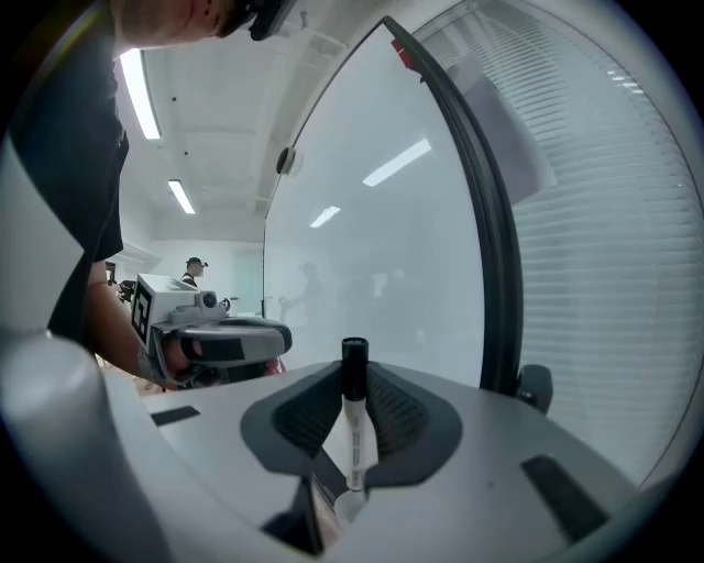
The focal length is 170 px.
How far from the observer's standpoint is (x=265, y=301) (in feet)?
3.348

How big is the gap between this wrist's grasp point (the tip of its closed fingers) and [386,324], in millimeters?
73

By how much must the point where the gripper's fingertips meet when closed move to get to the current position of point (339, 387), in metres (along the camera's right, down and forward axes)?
(-0.002, 0.019, -0.006)

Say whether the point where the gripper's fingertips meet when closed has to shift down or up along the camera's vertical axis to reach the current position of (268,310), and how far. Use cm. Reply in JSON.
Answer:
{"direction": "down", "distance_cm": 12.6}

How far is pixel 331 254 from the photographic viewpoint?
26.4 centimetres

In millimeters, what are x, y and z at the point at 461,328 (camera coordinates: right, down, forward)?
(75, 33, 101)

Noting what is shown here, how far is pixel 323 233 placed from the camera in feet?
0.943

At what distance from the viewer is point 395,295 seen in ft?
0.512

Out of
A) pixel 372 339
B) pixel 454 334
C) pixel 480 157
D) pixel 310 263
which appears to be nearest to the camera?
pixel 480 157

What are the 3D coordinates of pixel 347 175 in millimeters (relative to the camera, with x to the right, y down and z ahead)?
(-9, -156, 222)

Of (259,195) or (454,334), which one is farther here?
(259,195)

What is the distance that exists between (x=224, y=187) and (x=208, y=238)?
5.015 ft

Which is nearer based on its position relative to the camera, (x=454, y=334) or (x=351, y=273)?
(x=454, y=334)

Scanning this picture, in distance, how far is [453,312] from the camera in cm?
10.7

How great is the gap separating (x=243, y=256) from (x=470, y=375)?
4982 mm

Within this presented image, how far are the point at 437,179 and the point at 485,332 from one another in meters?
0.116

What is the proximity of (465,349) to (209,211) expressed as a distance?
560.4 cm

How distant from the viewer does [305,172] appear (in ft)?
1.241

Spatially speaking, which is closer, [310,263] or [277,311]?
[310,263]

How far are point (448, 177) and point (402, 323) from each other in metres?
0.129

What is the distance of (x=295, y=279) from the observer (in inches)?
17.26

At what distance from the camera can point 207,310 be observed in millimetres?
148

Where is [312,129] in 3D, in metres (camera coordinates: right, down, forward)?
(-0.108, -0.407, 0.347)

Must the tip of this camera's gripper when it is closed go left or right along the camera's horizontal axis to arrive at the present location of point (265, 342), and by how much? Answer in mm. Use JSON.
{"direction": "left", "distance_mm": 64}

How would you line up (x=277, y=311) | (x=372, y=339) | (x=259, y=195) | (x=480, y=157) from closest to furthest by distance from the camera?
(x=480, y=157) < (x=372, y=339) < (x=277, y=311) < (x=259, y=195)

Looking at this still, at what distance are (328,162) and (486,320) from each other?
337 mm

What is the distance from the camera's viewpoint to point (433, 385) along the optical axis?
6.7 centimetres
